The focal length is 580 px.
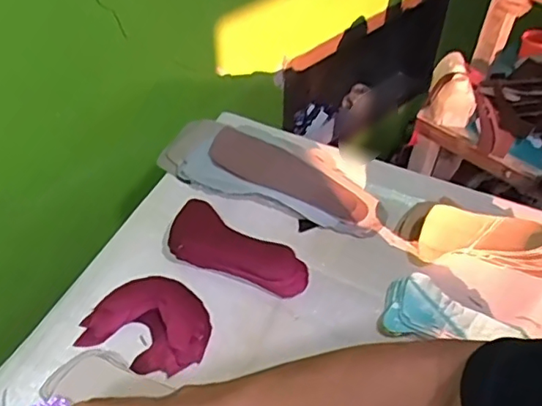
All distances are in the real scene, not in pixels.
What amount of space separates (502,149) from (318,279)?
53.5 centimetres

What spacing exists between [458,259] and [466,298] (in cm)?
5.3

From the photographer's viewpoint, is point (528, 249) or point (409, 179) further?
point (409, 179)

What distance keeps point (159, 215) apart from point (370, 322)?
1.100 feet

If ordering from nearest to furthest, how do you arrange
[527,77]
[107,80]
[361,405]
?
[361,405]
[107,80]
[527,77]

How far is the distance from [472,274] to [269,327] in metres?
0.283

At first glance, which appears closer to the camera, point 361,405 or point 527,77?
point 361,405

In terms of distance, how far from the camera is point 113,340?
71.4cm

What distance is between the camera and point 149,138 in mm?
1230

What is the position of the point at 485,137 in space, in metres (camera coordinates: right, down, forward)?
(0.406, -0.122, 1.137)

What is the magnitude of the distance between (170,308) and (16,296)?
1.716 ft

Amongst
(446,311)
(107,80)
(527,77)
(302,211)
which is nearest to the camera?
(446,311)

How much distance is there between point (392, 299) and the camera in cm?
73.8

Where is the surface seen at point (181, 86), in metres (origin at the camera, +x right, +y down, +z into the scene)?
(-0.183, -0.235, 1.189)

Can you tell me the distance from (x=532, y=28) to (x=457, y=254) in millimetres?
612

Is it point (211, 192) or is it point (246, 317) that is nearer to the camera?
point (246, 317)

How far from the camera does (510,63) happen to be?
4.171 ft

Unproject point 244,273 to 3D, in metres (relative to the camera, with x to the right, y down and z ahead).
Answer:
(-0.035, 0.093, 0.763)

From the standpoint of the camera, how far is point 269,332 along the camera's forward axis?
72.6cm

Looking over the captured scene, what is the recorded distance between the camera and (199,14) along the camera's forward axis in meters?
1.067

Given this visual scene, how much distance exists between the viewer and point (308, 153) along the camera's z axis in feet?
2.960

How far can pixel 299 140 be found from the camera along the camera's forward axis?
0.924m

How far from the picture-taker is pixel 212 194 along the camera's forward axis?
0.871m
